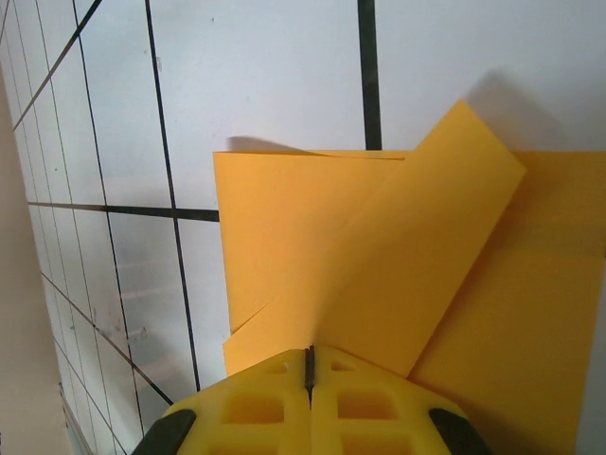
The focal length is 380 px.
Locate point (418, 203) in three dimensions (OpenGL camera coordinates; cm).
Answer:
(2.1, 0.5, -6.7)

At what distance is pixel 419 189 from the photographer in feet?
0.22

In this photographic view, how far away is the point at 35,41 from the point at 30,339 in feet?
1.51

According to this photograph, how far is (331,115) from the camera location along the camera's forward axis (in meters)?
0.08

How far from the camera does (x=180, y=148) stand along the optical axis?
13.6cm

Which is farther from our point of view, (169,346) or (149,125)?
(169,346)

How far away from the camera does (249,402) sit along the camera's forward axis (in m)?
0.07

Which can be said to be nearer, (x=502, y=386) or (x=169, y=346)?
(x=502, y=386)

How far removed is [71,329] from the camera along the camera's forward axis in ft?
1.34

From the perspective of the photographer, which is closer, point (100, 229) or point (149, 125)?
point (149, 125)

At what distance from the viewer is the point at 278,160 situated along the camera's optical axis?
0.304 ft

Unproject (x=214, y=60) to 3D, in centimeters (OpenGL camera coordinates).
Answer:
(-2.6, 5.1, -11.0)

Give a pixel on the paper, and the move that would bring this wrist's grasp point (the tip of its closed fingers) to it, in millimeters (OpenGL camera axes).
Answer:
(379, 246), offset (13, 31, 18)

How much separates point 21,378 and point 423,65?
2.363ft

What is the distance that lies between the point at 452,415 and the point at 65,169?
0.32 m

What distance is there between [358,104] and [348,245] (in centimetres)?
2.9

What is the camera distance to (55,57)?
0.26 metres

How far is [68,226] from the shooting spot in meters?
0.32
